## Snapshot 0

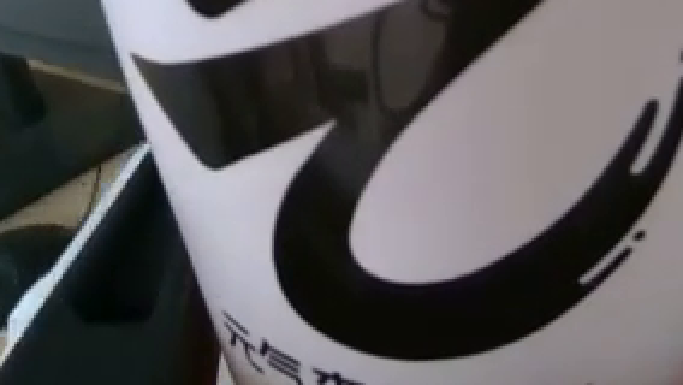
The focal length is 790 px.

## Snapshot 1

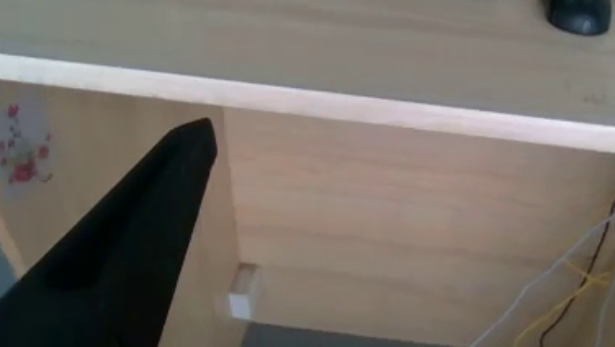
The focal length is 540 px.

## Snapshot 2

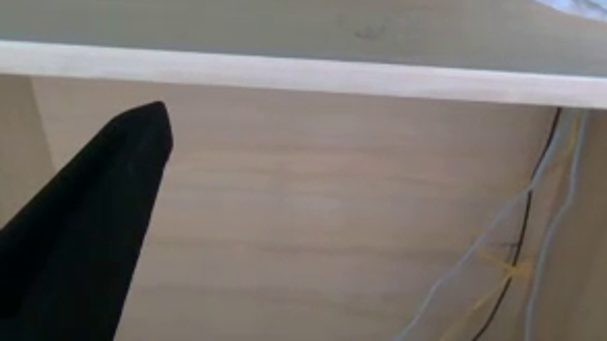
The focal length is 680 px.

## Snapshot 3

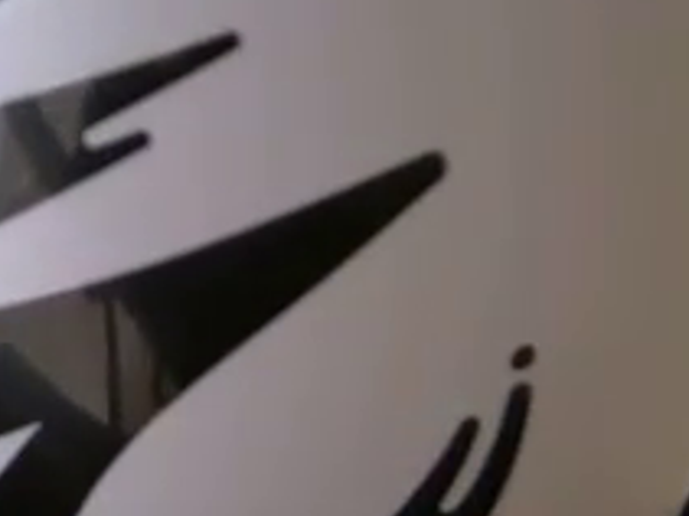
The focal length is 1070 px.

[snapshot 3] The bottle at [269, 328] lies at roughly 5.7 centimeters from the camera.
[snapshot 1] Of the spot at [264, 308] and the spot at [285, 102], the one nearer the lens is the spot at [285, 102].
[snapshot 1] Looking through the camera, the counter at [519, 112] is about 31.5 centimeters away.
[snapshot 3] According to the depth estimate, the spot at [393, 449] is 6.1 centimeters from the camera.
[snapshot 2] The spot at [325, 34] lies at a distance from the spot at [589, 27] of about 15.7 centimeters.
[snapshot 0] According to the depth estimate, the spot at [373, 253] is 6.6 centimeters from the camera.
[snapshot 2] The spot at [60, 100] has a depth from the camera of 97.0 centimeters.
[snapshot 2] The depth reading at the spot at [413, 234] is 108.8 centimeters.
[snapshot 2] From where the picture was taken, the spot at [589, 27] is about 38.2 centimeters away.
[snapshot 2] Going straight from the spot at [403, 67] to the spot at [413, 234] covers 77.2 centimeters.
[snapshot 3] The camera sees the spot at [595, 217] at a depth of 5.9 centimeters.
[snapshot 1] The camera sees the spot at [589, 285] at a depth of 100.2 centimeters.
